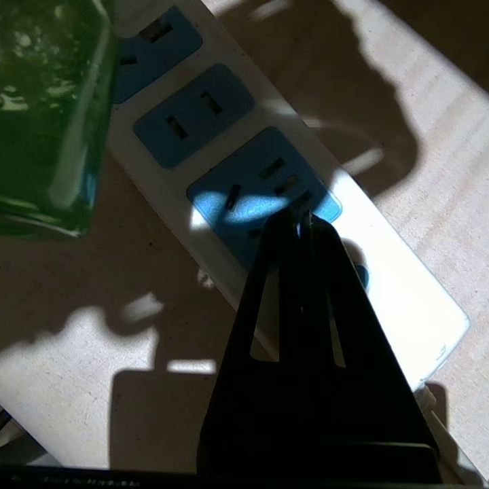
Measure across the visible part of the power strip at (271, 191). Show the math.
Physical size ≈ 5.1 cm
Edge pixels: (193, 257), (325, 146)
Size in the image = √((325 − 193)² + (257 − 146)²) = 172 px
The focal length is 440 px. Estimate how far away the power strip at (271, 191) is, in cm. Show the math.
Distance = focal length × physical size ÷ size in the image = 440 × 5.1 ÷ 172 = 13.0 cm
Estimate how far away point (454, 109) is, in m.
0.15
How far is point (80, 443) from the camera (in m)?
0.16
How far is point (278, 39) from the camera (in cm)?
15.8
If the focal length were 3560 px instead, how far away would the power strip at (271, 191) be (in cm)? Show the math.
Distance = focal length × physical size ÷ size in the image = 3560 × 5.1 ÷ 172 = 105.6 cm
